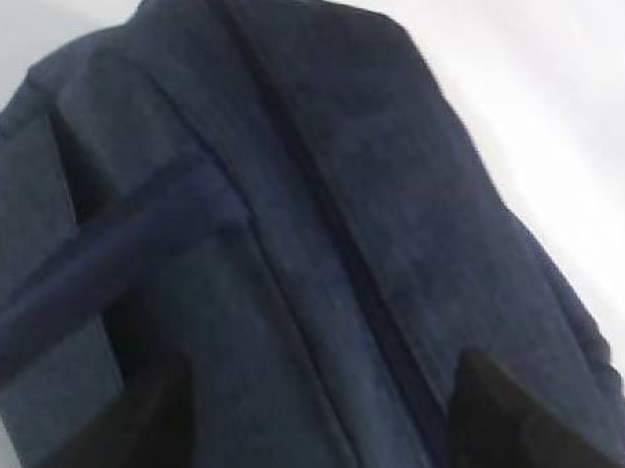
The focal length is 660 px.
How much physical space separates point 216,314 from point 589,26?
0.52 metres

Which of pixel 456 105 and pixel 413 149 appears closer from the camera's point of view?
pixel 413 149

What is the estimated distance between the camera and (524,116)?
49.7 centimetres

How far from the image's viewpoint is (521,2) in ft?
1.73

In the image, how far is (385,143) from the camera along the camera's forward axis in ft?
0.58

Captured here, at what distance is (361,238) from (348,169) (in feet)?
0.06

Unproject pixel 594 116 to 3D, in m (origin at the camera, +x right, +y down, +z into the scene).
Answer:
(0.229, -0.095, 0.541)

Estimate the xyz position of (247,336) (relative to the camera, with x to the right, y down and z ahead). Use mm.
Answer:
(-15, 24, 156)

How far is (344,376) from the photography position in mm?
152

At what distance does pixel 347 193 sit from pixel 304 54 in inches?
1.56

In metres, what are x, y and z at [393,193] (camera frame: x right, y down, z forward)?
(0.021, -0.011, 0.173)

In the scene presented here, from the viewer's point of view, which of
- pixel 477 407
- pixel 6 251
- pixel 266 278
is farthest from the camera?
pixel 6 251

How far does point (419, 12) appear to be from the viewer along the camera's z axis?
18.31 inches

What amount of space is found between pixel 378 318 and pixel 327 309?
16mm

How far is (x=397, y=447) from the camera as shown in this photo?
0.15m

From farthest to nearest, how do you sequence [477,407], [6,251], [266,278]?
[6,251] > [266,278] > [477,407]

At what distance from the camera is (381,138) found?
0.18 metres

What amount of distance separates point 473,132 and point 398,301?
12.85 inches

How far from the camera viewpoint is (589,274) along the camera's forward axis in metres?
0.49

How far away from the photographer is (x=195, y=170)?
157 millimetres

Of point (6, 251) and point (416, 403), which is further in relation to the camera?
point (6, 251)

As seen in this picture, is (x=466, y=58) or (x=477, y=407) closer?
(x=477, y=407)
